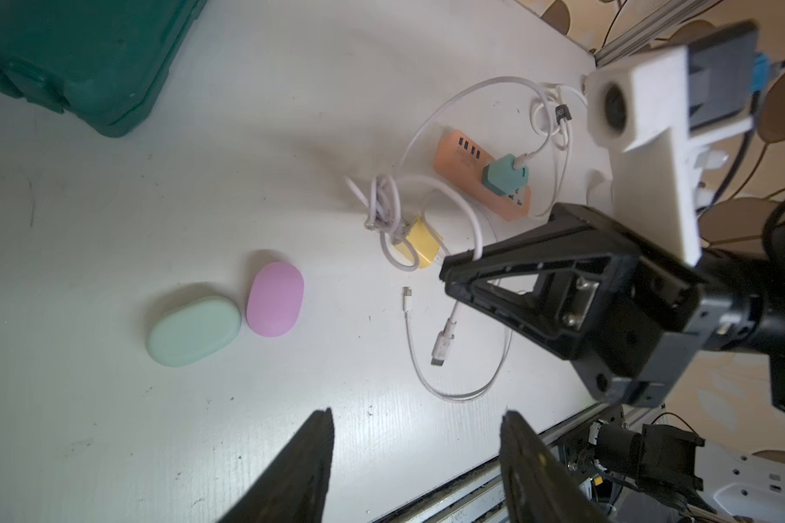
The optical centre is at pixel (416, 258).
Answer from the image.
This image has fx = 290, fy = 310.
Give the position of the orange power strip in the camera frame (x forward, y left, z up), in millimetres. (369, -51, 124)
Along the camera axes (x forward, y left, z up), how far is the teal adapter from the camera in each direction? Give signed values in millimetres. (362, -109, 99)
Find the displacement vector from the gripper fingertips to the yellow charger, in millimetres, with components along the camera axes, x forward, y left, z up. (231, -8, 70)
